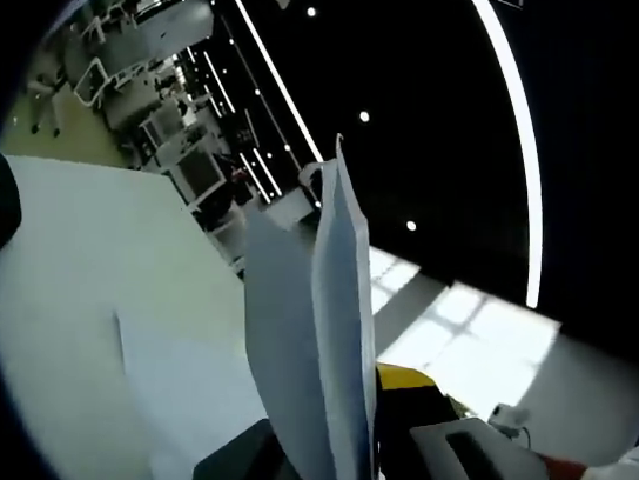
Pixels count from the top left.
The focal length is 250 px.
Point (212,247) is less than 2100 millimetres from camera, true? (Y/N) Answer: Y
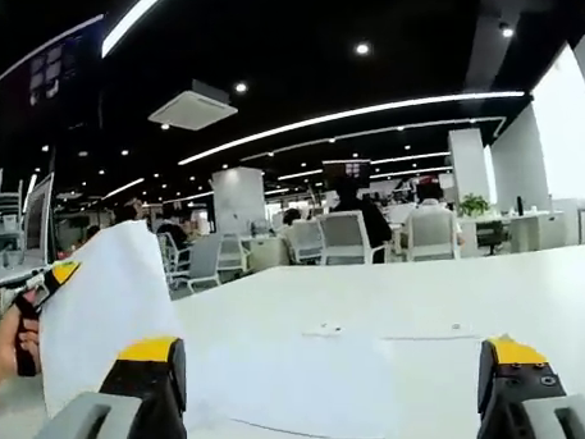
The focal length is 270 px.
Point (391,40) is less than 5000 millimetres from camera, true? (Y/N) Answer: Y
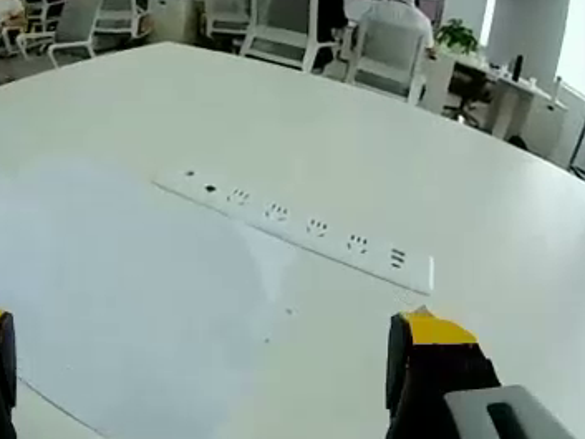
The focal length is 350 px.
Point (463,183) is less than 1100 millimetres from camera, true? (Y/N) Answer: Y
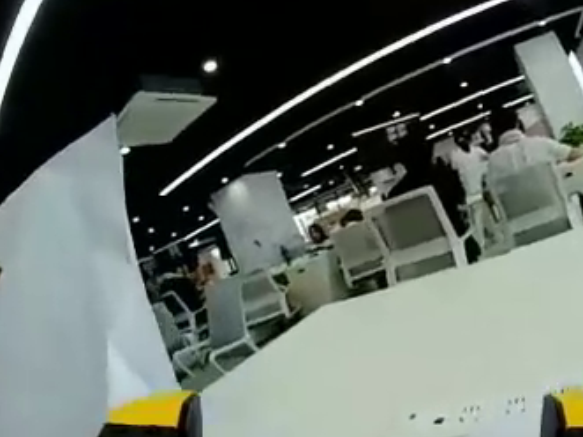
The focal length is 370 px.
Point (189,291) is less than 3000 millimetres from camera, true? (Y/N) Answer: N
